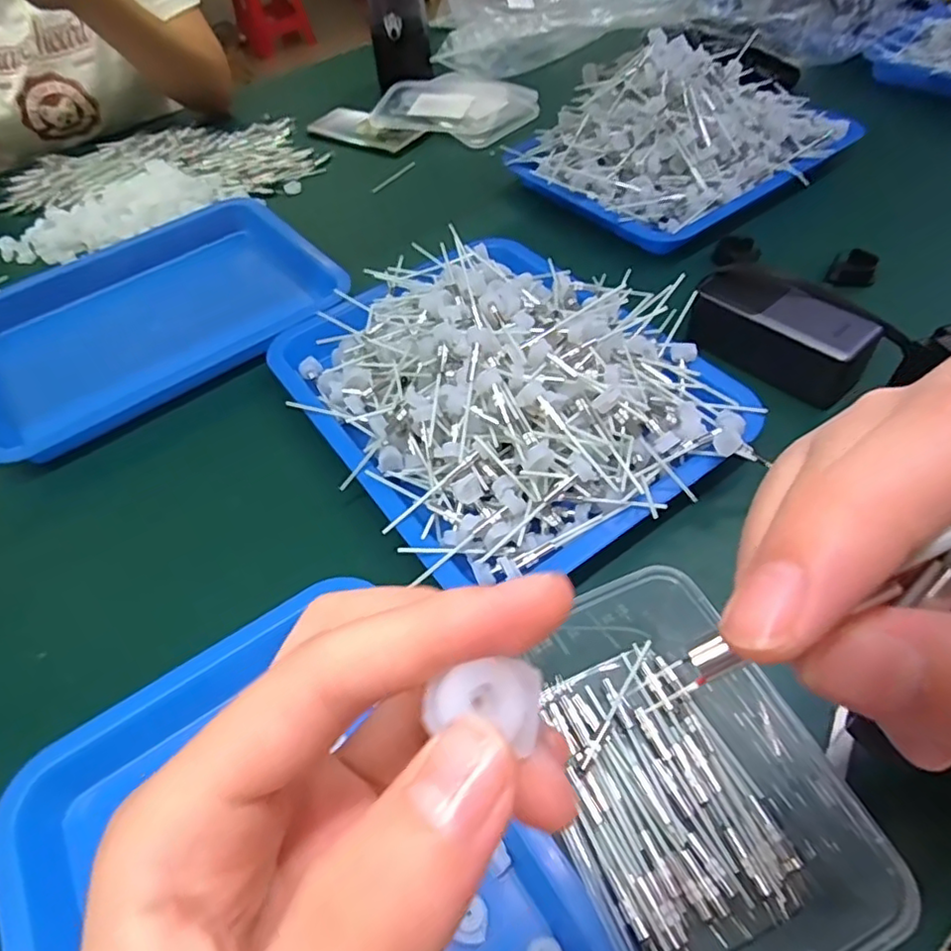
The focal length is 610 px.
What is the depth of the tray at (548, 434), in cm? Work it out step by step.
Opposite edges: (364, 488), (672, 285)
Real span ≈ 28.1 cm
Span in pixels = √((672 - 364)² + (488 - 285)²) = 369 px
Depth = focal length · real span / span in pixels = 610 · 28.1 / 369 = 46.5 cm
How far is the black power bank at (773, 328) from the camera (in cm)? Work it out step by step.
Opposite edges: (698, 286), (863, 372)
Real span ≈ 14.7 cm
Span in pixels = √((863 - 698)² + (372 - 286)²) = 186 px
Depth = focal length · real span / span in pixels = 610 · 14.7 / 186 = 48.2 cm
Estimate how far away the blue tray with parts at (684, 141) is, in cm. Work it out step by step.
Opposite edges: (507, 164), (863, 130)
Real span ≈ 38.1 cm
Span in pixels = √((863 - 507)² + (164 - 130)²) = 358 px
Depth = focal length · real span / span in pixels = 610 · 38.1 / 358 = 64.9 cm
